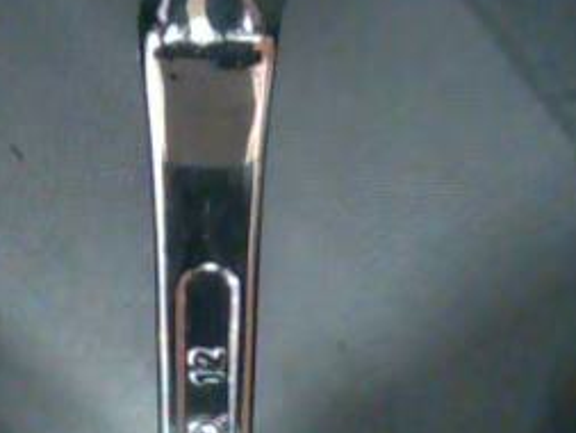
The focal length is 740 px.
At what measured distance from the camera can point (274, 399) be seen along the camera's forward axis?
0.165 meters

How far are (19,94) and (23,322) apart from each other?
0.163 feet

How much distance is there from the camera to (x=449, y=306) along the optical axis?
160 mm

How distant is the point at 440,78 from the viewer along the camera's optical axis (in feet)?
0.480

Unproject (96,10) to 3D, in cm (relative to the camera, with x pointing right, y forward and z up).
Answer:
(-3.7, 14.1, 3.9)

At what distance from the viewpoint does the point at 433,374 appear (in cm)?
16.4

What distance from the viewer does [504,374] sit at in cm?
16.4

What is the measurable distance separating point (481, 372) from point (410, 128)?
0.184 ft

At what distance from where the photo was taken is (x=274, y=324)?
0.525ft

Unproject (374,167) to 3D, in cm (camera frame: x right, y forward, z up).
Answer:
(1.7, 15.1, 0.9)

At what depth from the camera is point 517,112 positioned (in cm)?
14.9

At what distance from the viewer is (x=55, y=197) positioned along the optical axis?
15.0cm

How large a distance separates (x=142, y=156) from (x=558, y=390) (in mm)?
103

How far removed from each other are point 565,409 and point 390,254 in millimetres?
54

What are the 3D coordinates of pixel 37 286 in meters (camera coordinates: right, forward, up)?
(-0.055, 0.156, -0.015)

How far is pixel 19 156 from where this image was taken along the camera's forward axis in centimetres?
14.8

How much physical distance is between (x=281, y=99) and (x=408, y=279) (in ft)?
0.151

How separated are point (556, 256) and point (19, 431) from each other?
12.5cm
